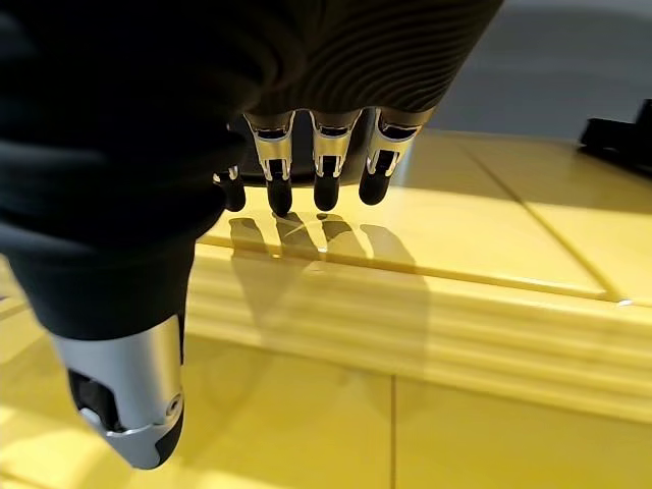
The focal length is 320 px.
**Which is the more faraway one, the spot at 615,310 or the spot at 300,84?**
The spot at 615,310

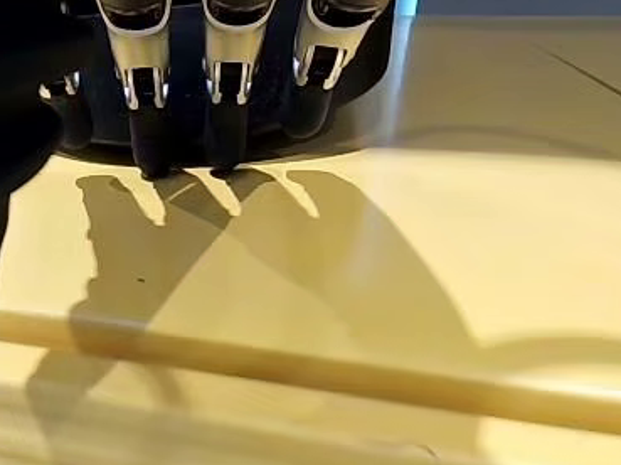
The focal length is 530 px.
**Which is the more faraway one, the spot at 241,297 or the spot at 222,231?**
The spot at 222,231

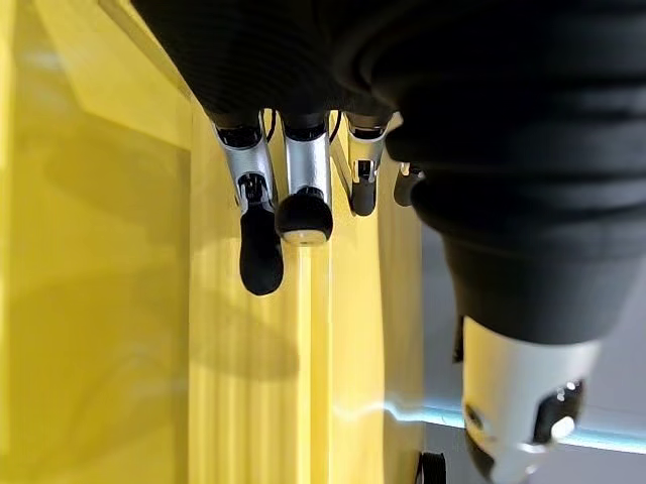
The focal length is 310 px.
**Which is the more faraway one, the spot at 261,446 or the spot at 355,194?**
The spot at 355,194

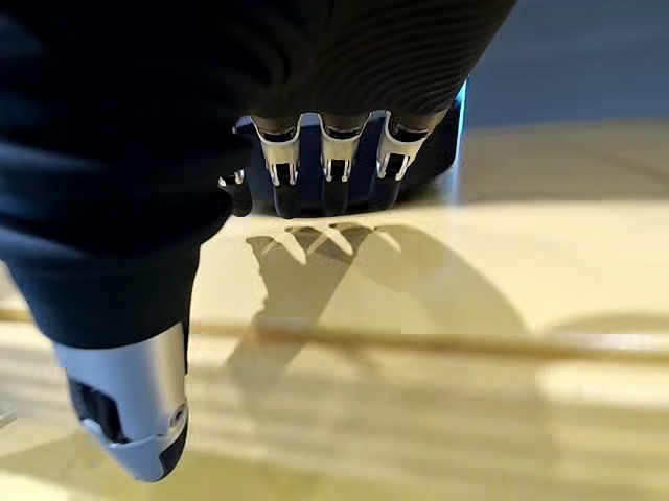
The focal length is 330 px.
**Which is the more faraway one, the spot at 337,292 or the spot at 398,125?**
The spot at 337,292

